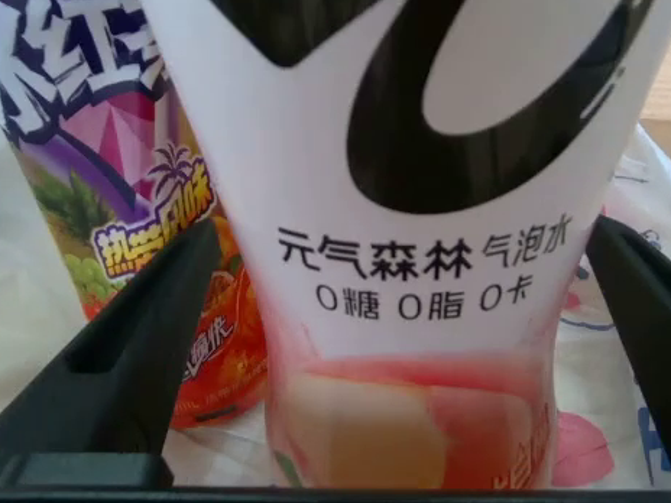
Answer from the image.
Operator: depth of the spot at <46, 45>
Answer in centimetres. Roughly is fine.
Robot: 9
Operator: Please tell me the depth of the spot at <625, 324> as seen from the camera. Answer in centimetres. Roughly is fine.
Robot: 10
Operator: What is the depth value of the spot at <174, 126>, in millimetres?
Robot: 110
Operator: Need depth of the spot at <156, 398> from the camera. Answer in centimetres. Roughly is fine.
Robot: 9
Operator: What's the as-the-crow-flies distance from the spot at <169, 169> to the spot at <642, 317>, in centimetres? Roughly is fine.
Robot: 11
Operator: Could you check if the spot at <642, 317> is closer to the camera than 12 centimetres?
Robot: yes
